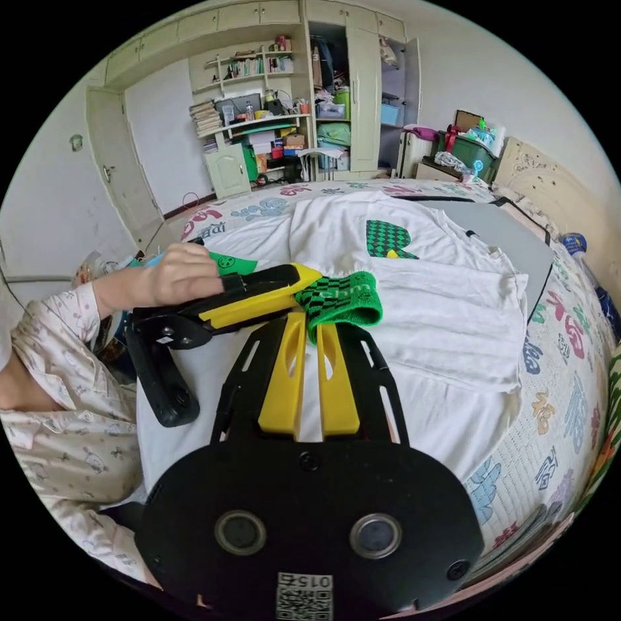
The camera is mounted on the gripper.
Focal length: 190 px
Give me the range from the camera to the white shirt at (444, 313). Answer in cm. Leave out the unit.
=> 26.8
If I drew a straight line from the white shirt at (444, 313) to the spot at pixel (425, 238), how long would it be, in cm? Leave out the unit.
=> 26.4
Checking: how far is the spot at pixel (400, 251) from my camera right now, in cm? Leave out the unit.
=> 39.0
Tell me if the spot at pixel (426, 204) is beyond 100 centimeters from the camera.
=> Nope
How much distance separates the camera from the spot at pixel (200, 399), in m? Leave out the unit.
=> 0.224
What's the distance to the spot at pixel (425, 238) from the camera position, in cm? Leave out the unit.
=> 42.4
